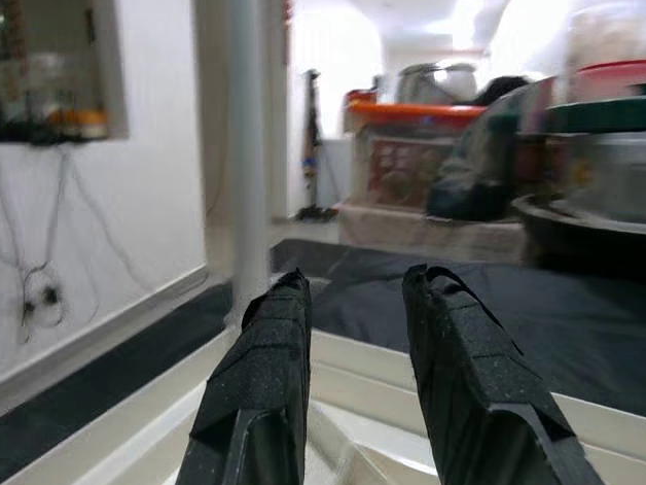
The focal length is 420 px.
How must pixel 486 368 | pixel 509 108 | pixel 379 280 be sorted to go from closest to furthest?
pixel 486 368 < pixel 379 280 < pixel 509 108

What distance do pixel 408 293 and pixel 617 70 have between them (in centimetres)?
121.0

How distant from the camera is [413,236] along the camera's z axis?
3.602 ft

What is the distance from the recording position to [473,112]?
1.02 meters

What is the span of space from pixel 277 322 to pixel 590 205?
0.85m

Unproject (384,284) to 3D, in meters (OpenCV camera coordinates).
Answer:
(0.091, 0.062, 0.620)

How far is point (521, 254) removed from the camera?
1.01m

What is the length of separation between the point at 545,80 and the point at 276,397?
1195mm

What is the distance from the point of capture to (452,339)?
0.233 feet

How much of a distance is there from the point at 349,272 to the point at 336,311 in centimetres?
13.7

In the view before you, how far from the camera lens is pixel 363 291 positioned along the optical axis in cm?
59.3

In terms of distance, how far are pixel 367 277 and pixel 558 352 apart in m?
0.27

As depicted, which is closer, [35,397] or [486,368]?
[486,368]

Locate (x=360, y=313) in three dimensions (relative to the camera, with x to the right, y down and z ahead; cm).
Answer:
(4.8, 8.9, 52.7)

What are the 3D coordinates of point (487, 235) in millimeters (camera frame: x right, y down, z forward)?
(405, -17, 1034)

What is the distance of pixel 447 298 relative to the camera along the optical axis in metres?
0.08

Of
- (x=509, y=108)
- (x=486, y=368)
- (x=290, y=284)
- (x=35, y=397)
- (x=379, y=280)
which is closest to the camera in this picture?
(x=486, y=368)

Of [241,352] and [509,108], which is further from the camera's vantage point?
[509,108]

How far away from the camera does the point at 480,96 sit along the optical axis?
1130mm

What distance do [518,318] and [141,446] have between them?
43.8cm

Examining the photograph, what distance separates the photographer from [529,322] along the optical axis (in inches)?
20.28

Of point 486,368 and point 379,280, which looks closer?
point 486,368

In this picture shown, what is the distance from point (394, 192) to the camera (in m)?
1.13
